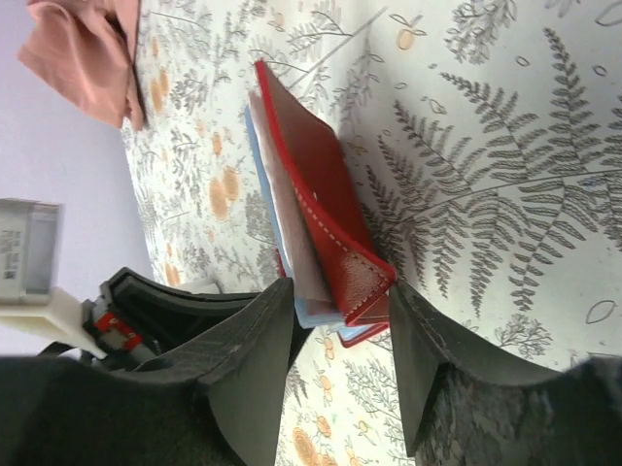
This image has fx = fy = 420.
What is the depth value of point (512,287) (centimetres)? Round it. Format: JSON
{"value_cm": 16}

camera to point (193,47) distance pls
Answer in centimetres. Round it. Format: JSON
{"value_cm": 37}

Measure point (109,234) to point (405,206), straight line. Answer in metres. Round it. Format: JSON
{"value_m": 0.66}

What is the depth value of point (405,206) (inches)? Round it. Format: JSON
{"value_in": 8}

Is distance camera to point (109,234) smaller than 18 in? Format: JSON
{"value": false}

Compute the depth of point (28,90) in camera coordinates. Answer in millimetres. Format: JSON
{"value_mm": 666}

